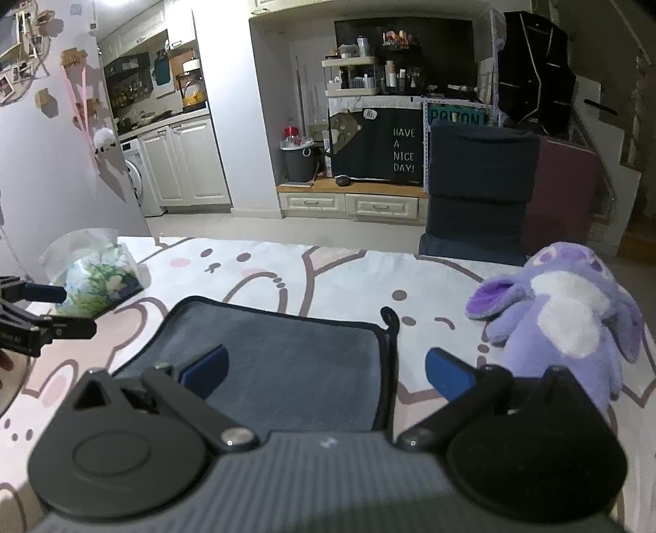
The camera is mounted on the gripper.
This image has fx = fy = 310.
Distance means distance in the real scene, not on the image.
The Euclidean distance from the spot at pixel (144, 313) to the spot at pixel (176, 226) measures 234.4 centimeters.
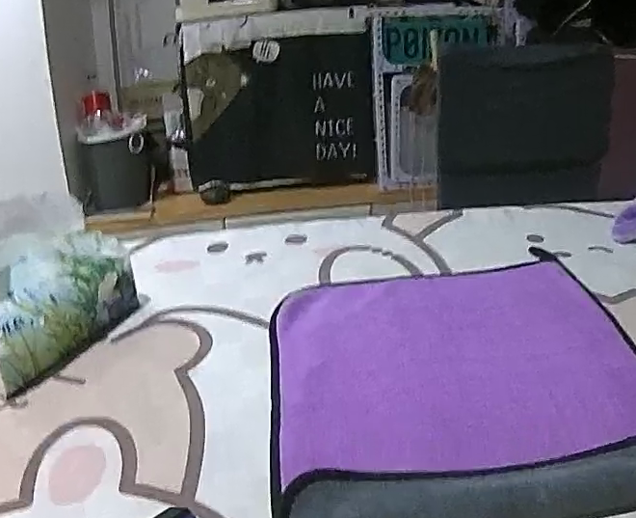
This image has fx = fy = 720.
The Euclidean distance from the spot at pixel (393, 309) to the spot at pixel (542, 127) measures 95.5 centimeters.
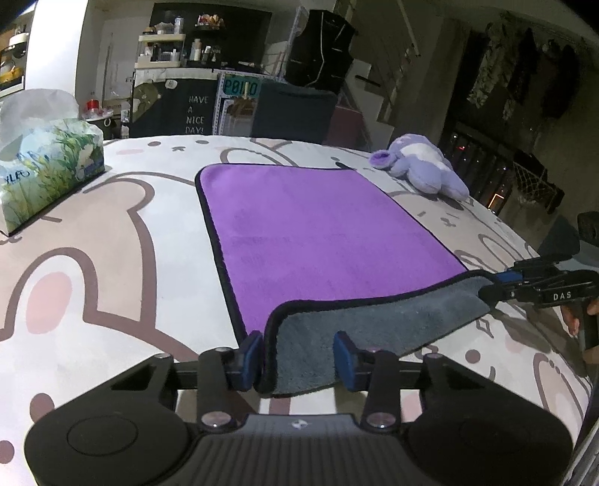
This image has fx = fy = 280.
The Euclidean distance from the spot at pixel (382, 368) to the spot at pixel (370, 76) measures 249.5 centimeters.
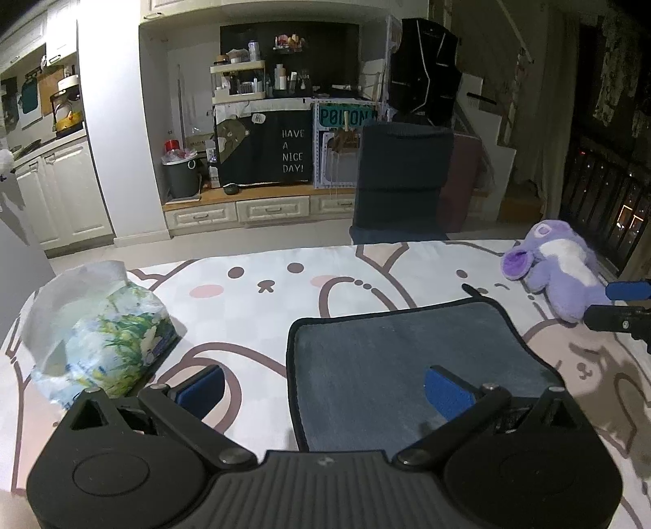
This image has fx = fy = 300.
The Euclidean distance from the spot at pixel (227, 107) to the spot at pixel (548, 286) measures 189.1 centimeters.
